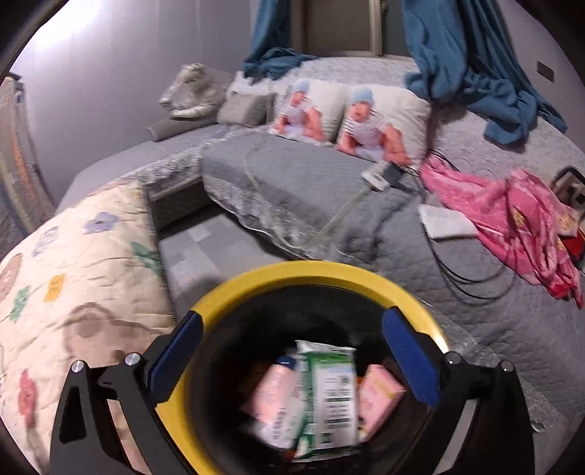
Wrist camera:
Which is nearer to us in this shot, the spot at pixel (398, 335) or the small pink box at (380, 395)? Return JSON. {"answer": "spot at pixel (398, 335)"}
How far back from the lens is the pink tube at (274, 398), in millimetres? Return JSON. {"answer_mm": 233}
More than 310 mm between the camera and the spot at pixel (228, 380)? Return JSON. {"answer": false}
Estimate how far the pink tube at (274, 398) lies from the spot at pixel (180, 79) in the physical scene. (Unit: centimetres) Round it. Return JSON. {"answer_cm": 198}
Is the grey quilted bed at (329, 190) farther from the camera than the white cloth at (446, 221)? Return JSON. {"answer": true}
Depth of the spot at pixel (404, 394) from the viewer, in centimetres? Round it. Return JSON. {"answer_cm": 20}
